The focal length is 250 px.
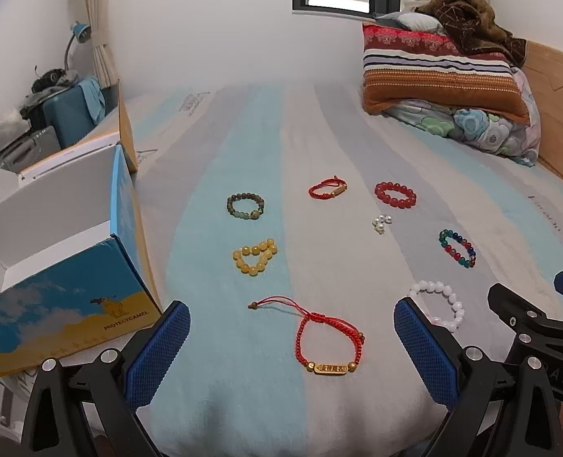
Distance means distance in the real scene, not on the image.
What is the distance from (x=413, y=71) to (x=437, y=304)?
0.844 metres

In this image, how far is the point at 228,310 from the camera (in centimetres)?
24.2

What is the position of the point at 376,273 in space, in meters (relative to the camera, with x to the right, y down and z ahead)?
(0.109, 0.052, 0.274)

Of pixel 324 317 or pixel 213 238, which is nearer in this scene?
pixel 324 317

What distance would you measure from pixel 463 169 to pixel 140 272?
0.704 metres

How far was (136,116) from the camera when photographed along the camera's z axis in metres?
0.864

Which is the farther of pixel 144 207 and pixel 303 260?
pixel 144 207

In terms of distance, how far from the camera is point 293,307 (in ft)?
0.803

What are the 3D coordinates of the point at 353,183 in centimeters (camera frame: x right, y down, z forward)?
(12.6, -8.1, 42.7)

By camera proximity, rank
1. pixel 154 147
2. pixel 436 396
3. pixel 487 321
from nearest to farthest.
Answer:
1. pixel 436 396
2. pixel 487 321
3. pixel 154 147

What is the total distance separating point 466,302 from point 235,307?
0.886ft

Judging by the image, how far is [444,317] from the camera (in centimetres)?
22.5

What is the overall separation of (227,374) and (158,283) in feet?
0.449

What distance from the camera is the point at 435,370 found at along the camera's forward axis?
0.208ft

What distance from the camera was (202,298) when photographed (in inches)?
9.93

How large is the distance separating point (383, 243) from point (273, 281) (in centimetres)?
15.2

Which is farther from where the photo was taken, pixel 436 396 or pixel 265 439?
pixel 265 439

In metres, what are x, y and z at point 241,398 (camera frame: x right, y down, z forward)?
(-0.035, 0.142, 0.175)

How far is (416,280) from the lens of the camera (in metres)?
0.264

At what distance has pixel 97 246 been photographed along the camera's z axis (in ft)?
0.486

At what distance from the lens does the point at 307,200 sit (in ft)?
1.249

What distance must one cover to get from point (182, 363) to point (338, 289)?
0.176 meters

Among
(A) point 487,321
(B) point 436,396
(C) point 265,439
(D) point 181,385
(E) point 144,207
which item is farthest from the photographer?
(E) point 144,207
